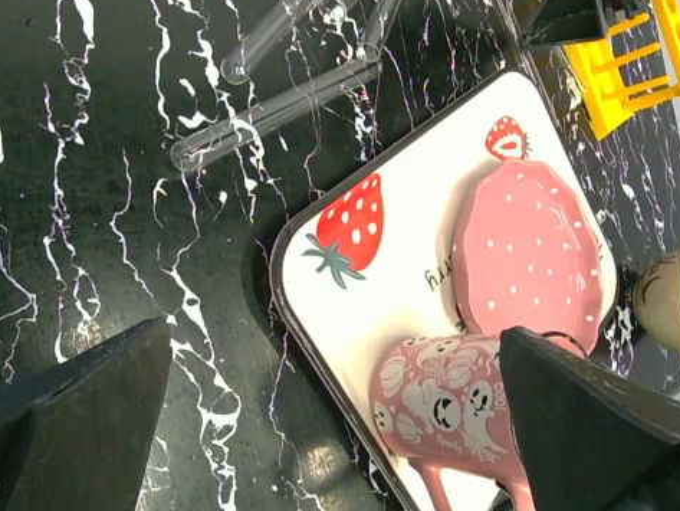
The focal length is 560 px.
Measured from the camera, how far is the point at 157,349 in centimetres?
13.7

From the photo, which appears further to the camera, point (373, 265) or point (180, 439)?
point (373, 265)

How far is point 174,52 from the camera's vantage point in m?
0.331

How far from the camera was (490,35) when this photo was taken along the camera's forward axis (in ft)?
1.726

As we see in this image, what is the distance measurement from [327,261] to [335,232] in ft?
0.070

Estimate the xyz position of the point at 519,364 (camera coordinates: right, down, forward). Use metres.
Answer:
(0.043, 0.026, 0.134)

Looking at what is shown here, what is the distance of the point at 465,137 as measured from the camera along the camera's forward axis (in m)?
0.473

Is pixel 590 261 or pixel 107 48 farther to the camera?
pixel 590 261

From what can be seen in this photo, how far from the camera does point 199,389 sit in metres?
0.312

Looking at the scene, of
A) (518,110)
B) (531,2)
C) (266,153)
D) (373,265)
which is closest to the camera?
(266,153)

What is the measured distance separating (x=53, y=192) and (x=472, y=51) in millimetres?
378

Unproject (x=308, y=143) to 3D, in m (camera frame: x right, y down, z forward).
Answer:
(-0.021, -0.076, 0.381)

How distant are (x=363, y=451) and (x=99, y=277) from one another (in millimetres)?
202

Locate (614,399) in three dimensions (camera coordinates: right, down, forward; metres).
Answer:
(0.046, 0.024, 0.093)

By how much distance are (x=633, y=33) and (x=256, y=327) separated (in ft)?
2.157

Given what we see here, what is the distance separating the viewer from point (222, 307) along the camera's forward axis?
0.327m

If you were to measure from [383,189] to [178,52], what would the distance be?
165 millimetres

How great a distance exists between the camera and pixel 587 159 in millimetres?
602

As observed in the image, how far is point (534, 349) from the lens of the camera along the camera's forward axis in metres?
0.125

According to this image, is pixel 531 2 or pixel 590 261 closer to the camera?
pixel 590 261

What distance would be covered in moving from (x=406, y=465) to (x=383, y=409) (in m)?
0.047

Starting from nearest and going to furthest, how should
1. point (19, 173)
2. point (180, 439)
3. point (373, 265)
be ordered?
point (19, 173), point (180, 439), point (373, 265)

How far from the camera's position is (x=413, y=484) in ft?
1.235
